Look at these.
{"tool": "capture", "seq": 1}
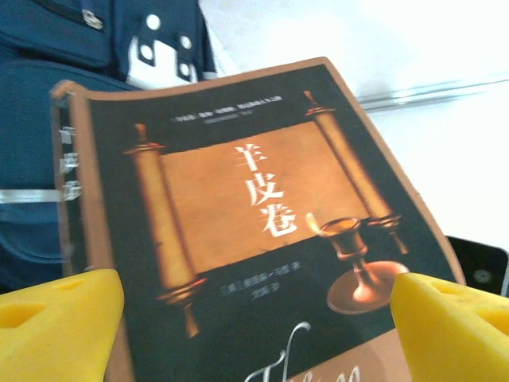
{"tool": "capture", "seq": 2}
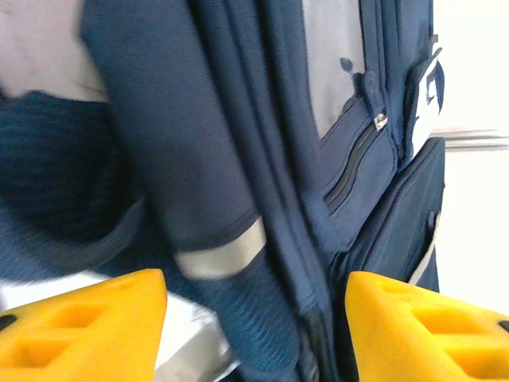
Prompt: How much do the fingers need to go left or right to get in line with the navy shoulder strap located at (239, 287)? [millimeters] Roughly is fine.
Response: left: 6 mm

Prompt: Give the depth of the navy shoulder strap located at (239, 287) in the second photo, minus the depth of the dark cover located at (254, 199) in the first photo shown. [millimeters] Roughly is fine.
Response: -28 mm

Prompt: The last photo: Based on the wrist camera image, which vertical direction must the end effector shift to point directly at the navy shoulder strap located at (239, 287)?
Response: down

